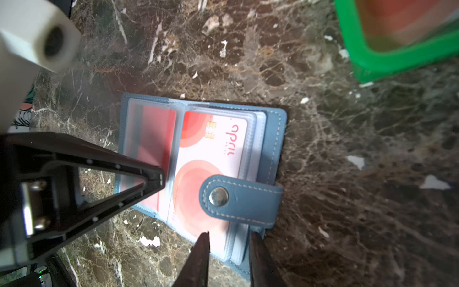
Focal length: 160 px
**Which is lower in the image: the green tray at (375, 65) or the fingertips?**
The fingertips

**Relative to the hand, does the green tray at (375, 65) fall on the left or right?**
Right

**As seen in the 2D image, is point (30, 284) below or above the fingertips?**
Below

